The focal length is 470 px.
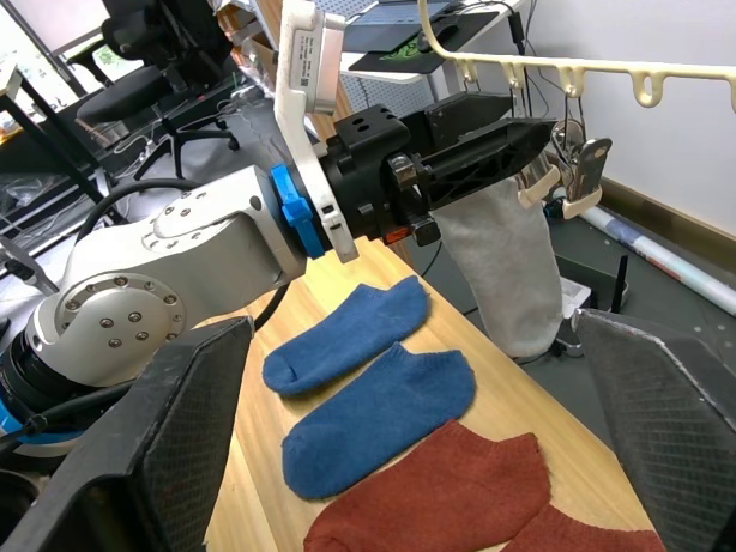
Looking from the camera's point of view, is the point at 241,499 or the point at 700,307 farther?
the point at 700,307

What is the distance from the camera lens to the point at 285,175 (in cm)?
22.7

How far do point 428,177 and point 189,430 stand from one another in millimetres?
166

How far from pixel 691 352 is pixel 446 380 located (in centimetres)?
32.7

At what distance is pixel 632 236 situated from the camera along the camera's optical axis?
3.600 ft

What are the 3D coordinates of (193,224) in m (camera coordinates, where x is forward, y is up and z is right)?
(0.210, 0.023, -0.078)

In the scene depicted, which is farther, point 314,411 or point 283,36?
point 314,411

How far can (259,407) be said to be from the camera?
1.478ft

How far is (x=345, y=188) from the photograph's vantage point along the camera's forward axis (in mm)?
218

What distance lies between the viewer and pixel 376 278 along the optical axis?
1.689ft

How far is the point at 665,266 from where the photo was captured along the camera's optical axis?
3.422 feet

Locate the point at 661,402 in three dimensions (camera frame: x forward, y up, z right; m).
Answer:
(0.073, -0.020, 0.047)

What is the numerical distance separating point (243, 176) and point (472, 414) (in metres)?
0.26

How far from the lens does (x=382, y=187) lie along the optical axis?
0.728 ft

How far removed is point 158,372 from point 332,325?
413mm

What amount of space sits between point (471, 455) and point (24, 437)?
0.899 feet

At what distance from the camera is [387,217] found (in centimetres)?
22.8

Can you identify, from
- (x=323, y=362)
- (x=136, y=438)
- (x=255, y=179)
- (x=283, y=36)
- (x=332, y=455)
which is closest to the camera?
(x=136, y=438)

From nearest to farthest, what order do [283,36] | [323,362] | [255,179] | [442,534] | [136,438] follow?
[136,438]
[283,36]
[255,179]
[442,534]
[323,362]

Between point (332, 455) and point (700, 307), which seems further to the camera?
point (700, 307)

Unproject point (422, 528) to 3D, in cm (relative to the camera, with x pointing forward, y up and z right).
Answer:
(31.7, -17.4, 3.8)

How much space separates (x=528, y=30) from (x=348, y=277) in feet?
3.06

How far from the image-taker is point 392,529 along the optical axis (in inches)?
12.67
